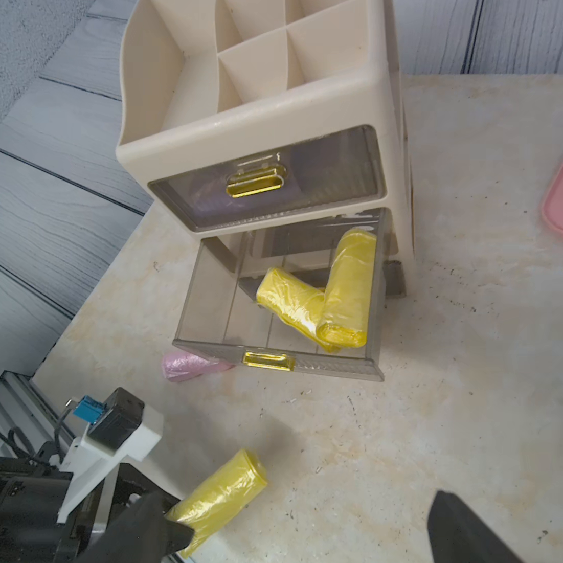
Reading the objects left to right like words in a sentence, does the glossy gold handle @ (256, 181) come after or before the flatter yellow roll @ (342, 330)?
before
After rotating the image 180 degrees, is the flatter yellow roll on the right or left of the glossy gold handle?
left
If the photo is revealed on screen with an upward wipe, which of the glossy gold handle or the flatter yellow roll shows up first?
the flatter yellow roll
